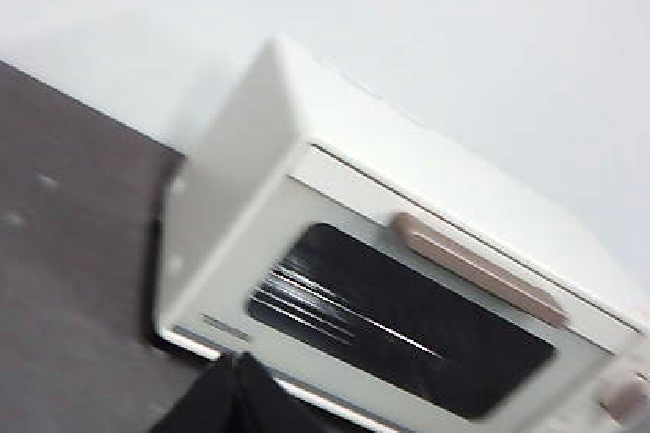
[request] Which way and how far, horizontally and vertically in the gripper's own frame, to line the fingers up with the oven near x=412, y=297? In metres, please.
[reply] 0.118 m to the right; 0.137 m down
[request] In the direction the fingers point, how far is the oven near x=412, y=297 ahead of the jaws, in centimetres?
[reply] 32.8 cm
